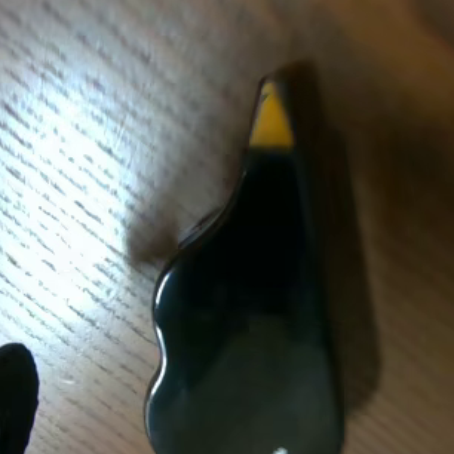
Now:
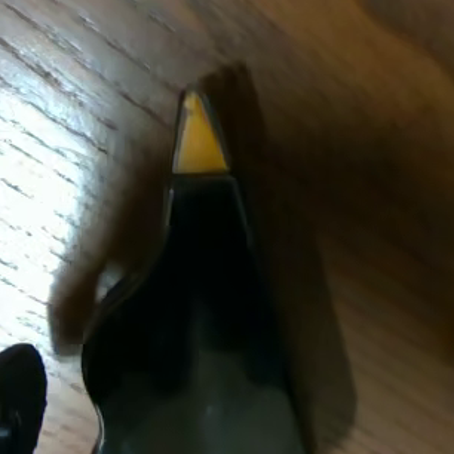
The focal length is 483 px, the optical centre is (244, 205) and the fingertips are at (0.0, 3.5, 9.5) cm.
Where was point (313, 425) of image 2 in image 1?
[343, 387]
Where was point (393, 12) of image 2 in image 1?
[443, 25]
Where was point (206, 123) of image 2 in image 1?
[279, 106]
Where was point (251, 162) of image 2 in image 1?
[310, 143]
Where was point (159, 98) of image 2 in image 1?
[238, 84]
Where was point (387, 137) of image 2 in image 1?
[430, 130]
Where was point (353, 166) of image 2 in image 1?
[398, 154]
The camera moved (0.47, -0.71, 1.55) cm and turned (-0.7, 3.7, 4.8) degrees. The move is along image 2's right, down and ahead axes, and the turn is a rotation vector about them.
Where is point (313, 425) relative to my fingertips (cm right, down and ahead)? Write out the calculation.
Match in image 1: (343, 387)
Lens distortion: small
With the camera's turn undone = (343, 387) rotated by (0.7, -3.7, -4.8) degrees = (325, 371)
Shift in y = 371 - 425 = -54 px
Pixels from centre = 371 - 205 = 166 px
Depth = (focal length · move down - pixels from centre · move ahead) / shift = (483 · (-0.71) - 166 · 1.55) / (-54) = (-342.93 - 257.3) / (-54) = -600.23 / (-54) = 11.1 cm
Right of the camera = (x - centre x) · depth / focal length = (313 - 244) · 11.1 / 483 = 1.6 cm
Down from the camera = (y - centre y) · depth / focal length = (425 - 205) · 11.1 / 483 = 5.1 cm
Offset = (right, down, depth) - fingertips = (1.6, 5.1, 11.1) - (0.0, 3.5, 9.5) = (1.6, 1.6, 1.6) cm
Between the fingers? no
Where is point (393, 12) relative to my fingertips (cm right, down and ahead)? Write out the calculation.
Match in image 1: (443, 25)
Lens distortion: small
With the camera's turn undone = (443, 25) rotated by (0.7, -3.7, -4.8) degrees = (393, 8)
Shift in y = 8 - 12 = -4 px, too small to triangulate
Estimated depth ≈ 7.7 cm
Right of the camera = (x - centre x) · depth / focal length = (393 - 244) · 7.7 / 483 = 2.4 cm
Down from the camera = (y - centre y) · depth / focal length = (12 - 205) · 7.7 / 483 = -3.1 cm
Offset = (right, down, depth) - fingertips = (2.4, -3.1, 7.7) - (0.0, 3.5, 9.5) = (2.4, -6.6, -1.8) cm
Between the fingers? no
